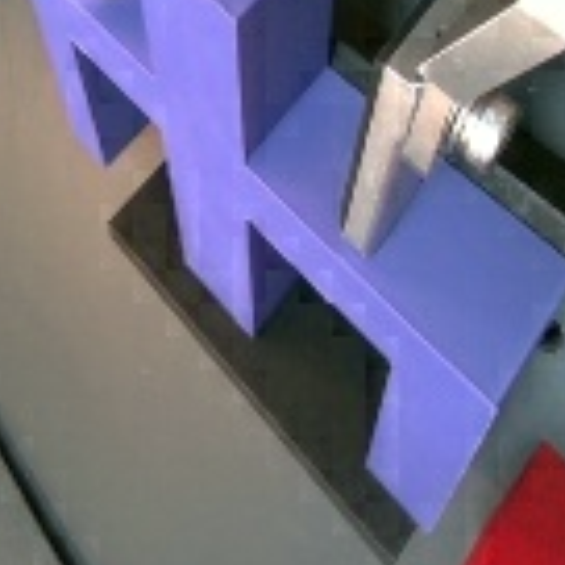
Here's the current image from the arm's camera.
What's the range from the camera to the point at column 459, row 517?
21.3 cm.

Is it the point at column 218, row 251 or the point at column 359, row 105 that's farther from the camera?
The point at column 218, row 251.

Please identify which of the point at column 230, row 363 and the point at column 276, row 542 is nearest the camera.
The point at column 230, row 363.

